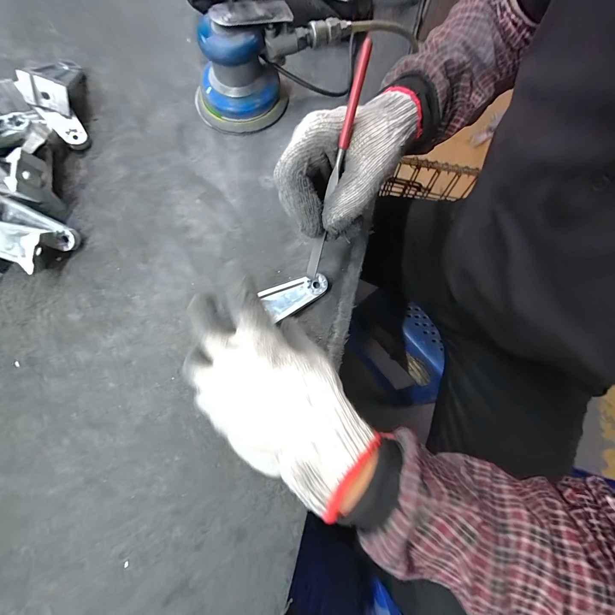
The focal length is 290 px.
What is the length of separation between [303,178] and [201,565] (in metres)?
0.335

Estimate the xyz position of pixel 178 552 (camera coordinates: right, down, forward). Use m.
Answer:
(-0.113, 0.215, 0.256)

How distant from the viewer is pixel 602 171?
18.0cm

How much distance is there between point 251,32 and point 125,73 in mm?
212

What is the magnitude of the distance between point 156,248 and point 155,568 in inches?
12.10

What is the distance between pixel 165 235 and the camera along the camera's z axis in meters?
0.339

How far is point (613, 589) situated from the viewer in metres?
0.161

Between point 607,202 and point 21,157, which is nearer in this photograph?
point 607,202

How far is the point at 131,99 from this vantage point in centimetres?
38.9

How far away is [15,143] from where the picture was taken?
0.333 metres

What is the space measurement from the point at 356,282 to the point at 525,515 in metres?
0.227

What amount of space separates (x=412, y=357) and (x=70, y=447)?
54.2cm

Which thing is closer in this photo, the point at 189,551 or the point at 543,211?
the point at 543,211

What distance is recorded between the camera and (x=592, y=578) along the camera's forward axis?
0.535 ft

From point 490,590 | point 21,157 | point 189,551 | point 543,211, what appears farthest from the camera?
point 21,157

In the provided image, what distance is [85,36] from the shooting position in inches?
16.66

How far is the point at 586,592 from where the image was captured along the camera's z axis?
0.162 meters

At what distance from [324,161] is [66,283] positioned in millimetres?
309

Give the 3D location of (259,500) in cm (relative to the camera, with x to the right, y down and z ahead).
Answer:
(-4.4, 17.6, 26.5)

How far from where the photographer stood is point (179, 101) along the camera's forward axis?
1.288 feet

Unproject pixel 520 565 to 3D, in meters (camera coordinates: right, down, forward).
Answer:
(0.126, 0.152, 0.172)

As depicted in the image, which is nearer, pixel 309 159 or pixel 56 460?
pixel 309 159

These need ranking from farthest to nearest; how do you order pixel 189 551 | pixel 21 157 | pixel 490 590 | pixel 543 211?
pixel 21 157 > pixel 189 551 > pixel 543 211 > pixel 490 590
